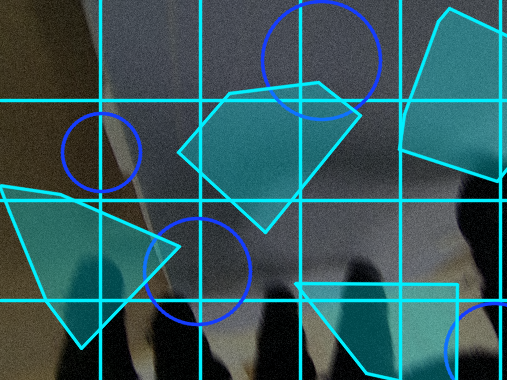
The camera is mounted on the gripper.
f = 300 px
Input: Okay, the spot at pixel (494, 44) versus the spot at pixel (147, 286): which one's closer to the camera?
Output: The spot at pixel (494, 44)
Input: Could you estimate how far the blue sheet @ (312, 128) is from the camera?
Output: Approx. 3.0 inches
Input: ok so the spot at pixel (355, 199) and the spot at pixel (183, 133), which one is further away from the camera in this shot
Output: The spot at pixel (355, 199)
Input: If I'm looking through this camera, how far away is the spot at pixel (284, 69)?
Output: Approx. 2.4 inches
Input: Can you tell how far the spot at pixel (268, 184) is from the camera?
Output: Approx. 3.6 inches
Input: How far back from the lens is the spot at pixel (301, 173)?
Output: Approx. 3.5 inches
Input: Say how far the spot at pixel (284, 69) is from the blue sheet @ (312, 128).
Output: Approx. 0.7 inches
